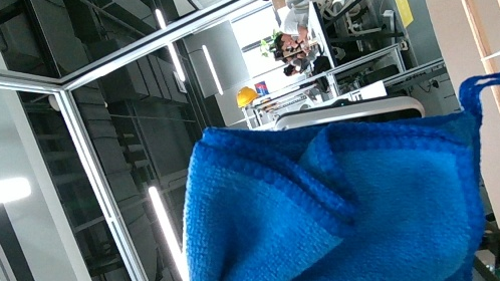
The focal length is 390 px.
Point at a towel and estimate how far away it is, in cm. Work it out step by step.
Pixel: (353, 256)
Edges: (185, 248), (477, 248)
Size in the image = 477 - 185 = 292 px
Real size ~ 11.1 cm
Distance = focal length * real size / size in the image = 390 * 11.1 / 292 = 14.8 cm
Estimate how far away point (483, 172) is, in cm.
114.4
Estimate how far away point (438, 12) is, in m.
1.064
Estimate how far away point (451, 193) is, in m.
0.150
